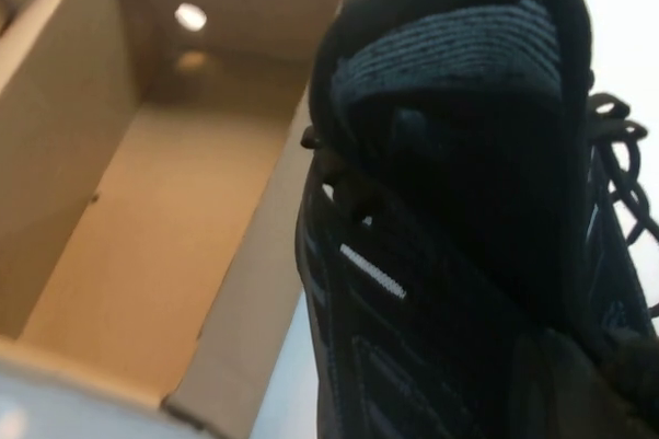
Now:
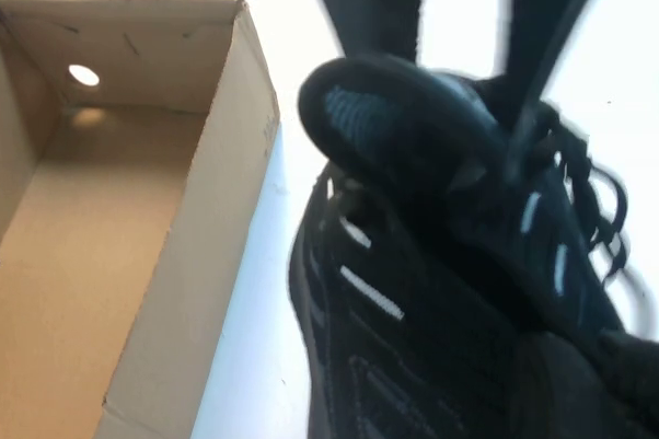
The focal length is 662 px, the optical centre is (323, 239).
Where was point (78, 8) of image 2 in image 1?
out of view
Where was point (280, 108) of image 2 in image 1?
hidden
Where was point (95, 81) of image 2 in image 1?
[202, 23]
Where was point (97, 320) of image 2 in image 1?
[189, 261]
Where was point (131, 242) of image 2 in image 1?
[226, 188]
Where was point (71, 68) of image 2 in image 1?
[181, 8]
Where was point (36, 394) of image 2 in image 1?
[127, 326]
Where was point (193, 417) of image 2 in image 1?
[275, 364]
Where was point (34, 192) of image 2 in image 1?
[136, 131]
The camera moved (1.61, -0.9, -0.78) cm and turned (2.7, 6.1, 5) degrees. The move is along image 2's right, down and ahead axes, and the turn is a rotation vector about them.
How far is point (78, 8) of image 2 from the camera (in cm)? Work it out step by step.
In image 1: out of view, so can't triangulate
Depth by eye ≈ 48.6 cm
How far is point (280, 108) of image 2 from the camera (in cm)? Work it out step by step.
In image 1: hidden, so can't triangulate
Depth by eye ≈ 56.8 cm
